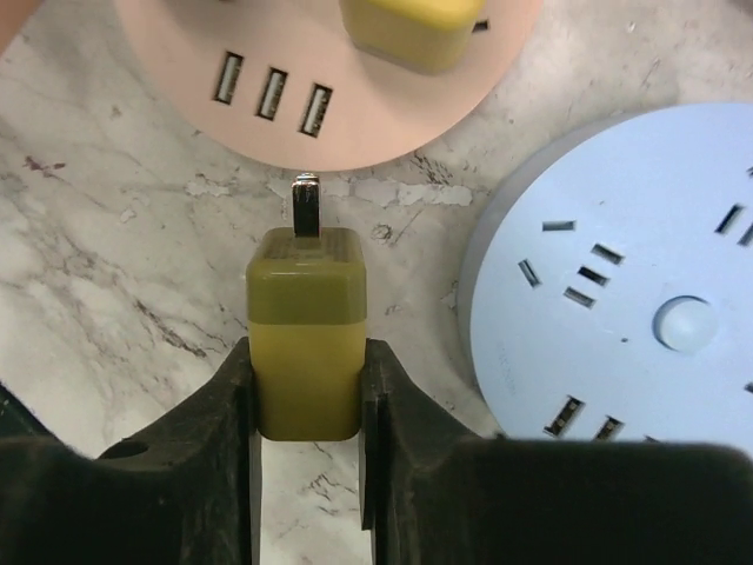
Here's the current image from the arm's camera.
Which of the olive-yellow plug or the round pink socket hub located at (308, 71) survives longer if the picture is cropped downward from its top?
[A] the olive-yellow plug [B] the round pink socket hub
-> A
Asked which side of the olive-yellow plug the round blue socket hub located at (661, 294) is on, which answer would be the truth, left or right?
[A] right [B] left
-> A
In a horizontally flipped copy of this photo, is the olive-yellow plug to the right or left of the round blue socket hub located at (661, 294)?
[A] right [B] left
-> A
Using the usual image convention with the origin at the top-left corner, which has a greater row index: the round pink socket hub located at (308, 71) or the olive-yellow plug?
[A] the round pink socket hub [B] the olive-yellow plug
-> B
